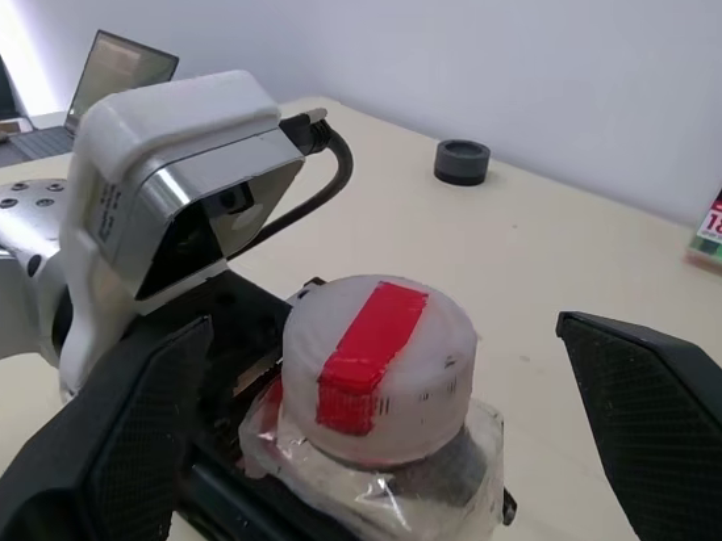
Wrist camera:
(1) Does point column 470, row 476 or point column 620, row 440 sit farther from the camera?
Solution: That's point column 470, row 476.
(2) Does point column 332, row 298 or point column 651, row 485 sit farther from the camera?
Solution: That's point column 332, row 298.
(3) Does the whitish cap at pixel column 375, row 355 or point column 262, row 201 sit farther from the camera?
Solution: That's point column 262, row 201.
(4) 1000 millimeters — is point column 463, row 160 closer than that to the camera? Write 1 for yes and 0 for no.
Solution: 1
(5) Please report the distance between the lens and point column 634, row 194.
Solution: Point column 634, row 194 sits about 600 millimeters away.
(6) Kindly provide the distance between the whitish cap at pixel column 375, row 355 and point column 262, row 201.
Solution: About 53 millimeters, straight-line.
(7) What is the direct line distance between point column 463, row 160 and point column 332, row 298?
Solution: Looks like 514 millimeters.
